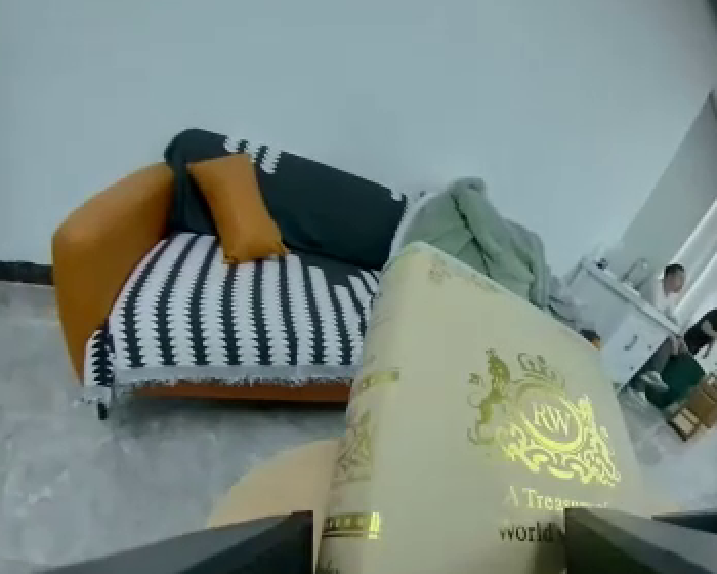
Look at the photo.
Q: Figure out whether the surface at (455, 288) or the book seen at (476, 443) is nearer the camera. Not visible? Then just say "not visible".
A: book seen at (476, 443)
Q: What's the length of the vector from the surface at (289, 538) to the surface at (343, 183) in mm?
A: 1201
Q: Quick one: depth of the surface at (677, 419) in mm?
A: 1975
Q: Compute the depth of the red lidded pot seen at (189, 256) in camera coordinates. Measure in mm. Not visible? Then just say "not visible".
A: not visible
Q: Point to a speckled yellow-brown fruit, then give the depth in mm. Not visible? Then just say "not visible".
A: not visible
